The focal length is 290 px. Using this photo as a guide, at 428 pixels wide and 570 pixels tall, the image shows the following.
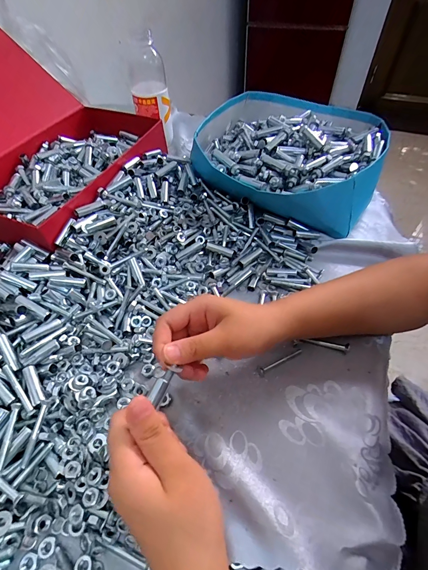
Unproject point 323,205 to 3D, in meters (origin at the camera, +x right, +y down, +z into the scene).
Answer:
(0.145, -0.106, 0.385)

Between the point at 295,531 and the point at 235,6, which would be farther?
the point at 235,6

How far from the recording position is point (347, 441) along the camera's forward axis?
0.884ft

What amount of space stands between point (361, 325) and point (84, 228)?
0.353m

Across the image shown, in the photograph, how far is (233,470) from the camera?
0.256m

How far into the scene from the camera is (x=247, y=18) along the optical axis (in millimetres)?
1495

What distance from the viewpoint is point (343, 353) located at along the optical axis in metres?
0.321

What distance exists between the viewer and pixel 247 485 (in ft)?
0.819

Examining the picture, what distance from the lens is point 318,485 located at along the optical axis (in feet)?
0.817

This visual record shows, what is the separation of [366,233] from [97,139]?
0.490 meters

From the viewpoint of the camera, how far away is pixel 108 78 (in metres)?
1.167

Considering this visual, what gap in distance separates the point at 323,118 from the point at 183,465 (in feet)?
1.947

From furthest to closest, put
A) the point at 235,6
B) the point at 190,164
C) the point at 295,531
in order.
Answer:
the point at 235,6 → the point at 190,164 → the point at 295,531

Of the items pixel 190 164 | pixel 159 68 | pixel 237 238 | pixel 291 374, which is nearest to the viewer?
pixel 291 374

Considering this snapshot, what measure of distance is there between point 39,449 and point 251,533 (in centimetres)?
19.3

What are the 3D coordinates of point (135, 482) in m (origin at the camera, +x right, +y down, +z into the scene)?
(-0.048, 0.120, 0.176)

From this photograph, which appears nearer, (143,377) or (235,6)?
(143,377)

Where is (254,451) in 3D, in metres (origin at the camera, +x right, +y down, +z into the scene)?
(0.037, 0.154, 0.267)

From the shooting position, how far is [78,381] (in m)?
0.287

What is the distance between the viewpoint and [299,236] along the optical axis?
1.369 ft

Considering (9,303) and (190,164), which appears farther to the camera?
(190,164)

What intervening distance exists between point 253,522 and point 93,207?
39.4 centimetres

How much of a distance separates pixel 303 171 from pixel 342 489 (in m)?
0.360
